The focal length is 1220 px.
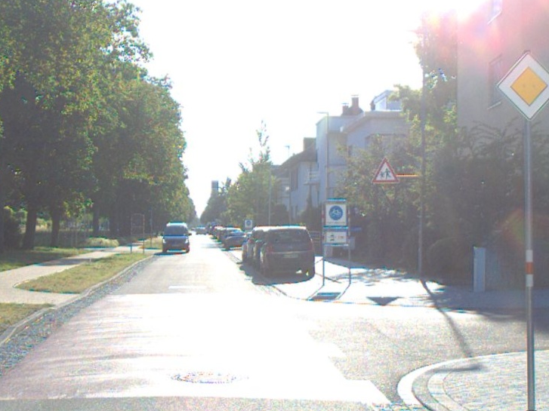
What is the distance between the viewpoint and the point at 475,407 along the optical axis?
11078 mm

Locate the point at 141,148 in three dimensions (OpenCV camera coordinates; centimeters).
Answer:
(-767, -314, 7036)

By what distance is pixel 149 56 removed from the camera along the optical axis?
227 feet

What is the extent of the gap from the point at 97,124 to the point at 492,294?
35.3 m

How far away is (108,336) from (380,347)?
3.95 m

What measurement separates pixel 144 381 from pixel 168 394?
0.98m

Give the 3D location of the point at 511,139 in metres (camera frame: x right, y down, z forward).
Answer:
(6.77, -1.81, 34.96)

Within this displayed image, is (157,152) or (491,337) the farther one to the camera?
(157,152)

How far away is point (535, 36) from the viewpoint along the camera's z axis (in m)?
36.4

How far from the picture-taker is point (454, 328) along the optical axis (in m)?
19.0

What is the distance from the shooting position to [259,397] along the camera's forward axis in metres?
11.6

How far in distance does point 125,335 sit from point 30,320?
9.78 ft

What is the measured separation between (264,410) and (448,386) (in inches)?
101

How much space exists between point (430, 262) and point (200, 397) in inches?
1012

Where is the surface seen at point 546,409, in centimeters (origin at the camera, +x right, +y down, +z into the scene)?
(241, 172, 1081)

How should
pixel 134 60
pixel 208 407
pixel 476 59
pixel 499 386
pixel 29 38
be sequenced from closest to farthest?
1. pixel 208 407
2. pixel 499 386
3. pixel 29 38
4. pixel 476 59
5. pixel 134 60

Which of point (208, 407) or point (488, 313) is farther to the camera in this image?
point (488, 313)

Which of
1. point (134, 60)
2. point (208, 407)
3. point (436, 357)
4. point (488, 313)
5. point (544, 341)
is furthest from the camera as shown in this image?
point (134, 60)

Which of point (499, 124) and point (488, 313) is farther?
point (499, 124)

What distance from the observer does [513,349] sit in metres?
16.4

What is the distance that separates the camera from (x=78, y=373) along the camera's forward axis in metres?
13.5

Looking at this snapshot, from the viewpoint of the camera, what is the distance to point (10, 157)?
5188 centimetres

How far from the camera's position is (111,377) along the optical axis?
13.0 meters
